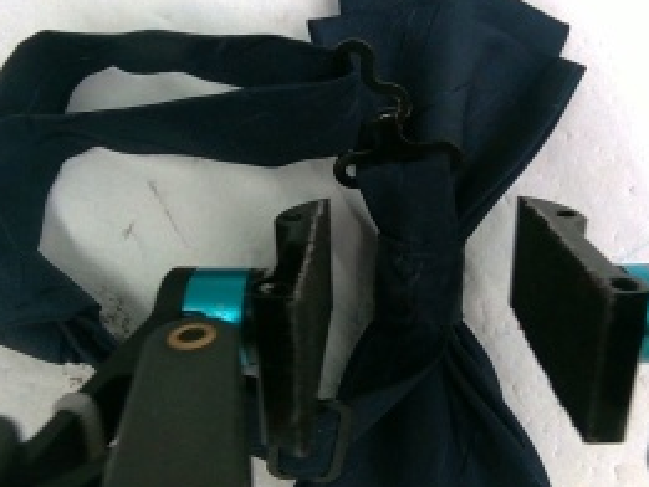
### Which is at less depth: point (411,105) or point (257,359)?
Point (257,359).

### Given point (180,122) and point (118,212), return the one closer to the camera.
Point (180,122).

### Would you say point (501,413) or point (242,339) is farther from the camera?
Point (501,413).

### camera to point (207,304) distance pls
0.075 meters.

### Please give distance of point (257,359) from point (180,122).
0.044 meters.

